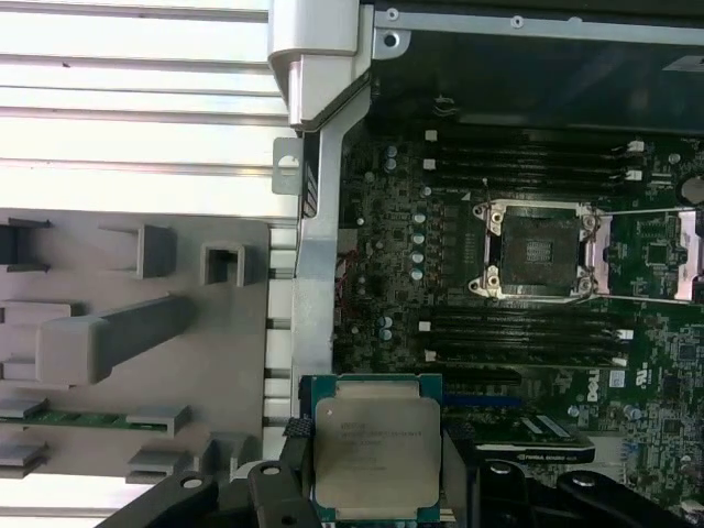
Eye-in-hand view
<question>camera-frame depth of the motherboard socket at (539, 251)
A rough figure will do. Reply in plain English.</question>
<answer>From the viewpoint of this photo, the motherboard socket at (539, 251) is 326 millimetres away.</answer>
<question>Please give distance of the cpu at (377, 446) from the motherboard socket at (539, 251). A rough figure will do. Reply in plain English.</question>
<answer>The estimated distance from the motherboard socket at (539, 251) to the cpu at (377, 446) is 237 millimetres.</answer>
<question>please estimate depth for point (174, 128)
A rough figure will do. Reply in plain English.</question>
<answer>From where the picture was taken, point (174, 128) is about 336 millimetres away.</answer>
